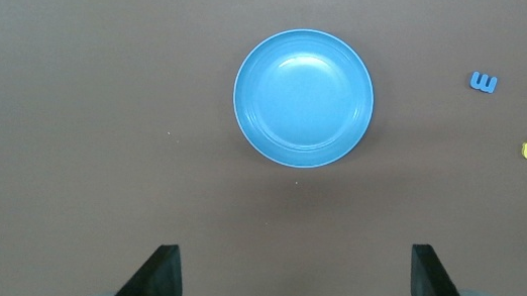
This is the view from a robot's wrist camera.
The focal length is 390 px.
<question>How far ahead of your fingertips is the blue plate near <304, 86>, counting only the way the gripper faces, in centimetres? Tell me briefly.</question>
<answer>Approximately 41.0 centimeters.</answer>
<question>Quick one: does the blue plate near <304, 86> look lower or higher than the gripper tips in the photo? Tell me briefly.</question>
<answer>In the photo, the blue plate near <304, 86> appears higher than the gripper tips.</answer>
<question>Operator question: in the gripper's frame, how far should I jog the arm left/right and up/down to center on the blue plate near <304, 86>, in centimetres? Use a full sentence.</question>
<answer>The gripper should go 1.6 centimeters to the left and 5.4 centimeters up.</answer>
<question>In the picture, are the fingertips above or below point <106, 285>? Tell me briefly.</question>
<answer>The fingertips appear above point <106, 285> in the picture.</answer>
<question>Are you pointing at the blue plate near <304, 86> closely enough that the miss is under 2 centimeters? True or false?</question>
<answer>false</answer>
